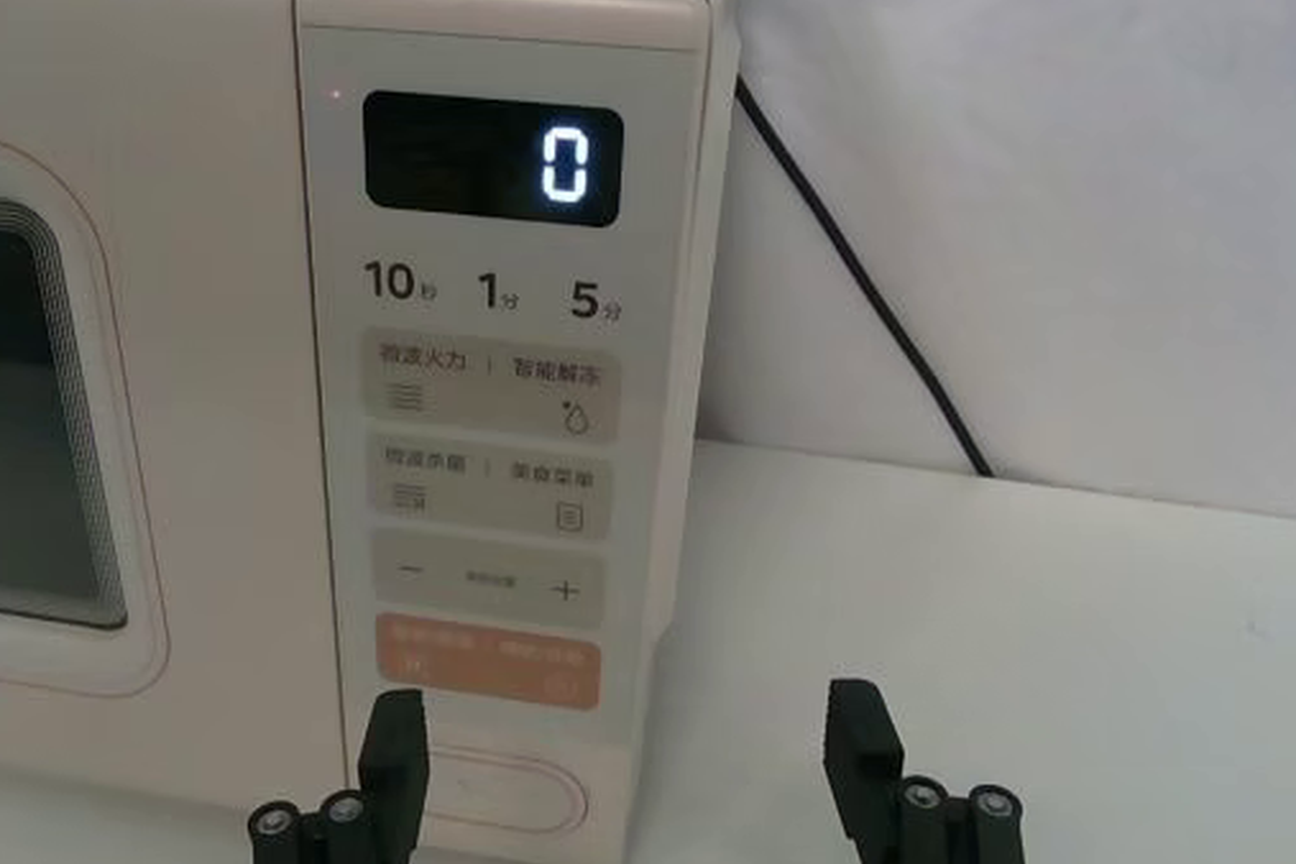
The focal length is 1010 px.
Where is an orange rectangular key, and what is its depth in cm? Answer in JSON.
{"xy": [486, 668], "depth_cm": 26.8}
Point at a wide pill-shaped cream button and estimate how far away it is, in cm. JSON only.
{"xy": [504, 793], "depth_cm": 28.9}
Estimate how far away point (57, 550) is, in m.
0.280
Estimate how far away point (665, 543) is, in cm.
26.8
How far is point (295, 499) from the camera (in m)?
0.254
